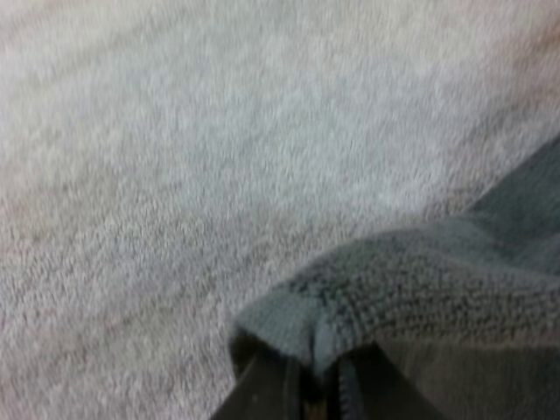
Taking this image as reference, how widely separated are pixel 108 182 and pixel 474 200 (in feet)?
0.60

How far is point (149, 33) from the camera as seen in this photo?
28.9 centimetres

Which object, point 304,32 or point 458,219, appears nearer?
point 458,219

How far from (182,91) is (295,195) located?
0.268ft

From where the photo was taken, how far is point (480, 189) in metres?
0.28

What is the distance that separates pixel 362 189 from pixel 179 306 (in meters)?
0.11

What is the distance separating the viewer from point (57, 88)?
277 mm

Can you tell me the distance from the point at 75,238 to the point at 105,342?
0.172 feet

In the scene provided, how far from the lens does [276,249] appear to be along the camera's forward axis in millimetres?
265

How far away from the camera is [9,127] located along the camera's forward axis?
27.1cm

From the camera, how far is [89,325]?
251mm

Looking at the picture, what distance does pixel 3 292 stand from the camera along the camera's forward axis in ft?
0.82

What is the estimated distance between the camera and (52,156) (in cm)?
26.9

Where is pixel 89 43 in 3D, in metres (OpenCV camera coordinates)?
(-0.107, -0.093, 0.285)

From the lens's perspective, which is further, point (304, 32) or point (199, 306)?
point (304, 32)

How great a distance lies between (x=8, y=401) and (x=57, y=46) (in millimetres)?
178

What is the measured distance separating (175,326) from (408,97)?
17.0 cm

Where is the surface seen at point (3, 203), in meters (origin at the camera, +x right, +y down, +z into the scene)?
(-0.141, -0.008, 0.262)

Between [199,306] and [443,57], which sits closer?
[199,306]

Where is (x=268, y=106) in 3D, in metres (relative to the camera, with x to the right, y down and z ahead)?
(-0.012, -0.060, 0.284)

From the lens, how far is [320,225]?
10.62 inches
